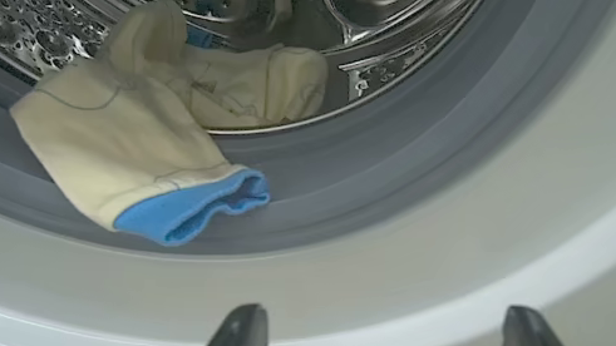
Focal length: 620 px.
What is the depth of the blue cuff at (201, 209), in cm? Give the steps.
True size ≈ 5.8 cm
Endpoints: (129, 232), (267, 190)
Size in the image = √((267 − 129)² + (232 − 190)²) = 144 px
Distance from the camera = focal length × true size / size in the image = 620 × 5.8 / 144 = 25.0 cm
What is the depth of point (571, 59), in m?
0.23
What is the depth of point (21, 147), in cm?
26.9
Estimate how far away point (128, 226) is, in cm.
24.8
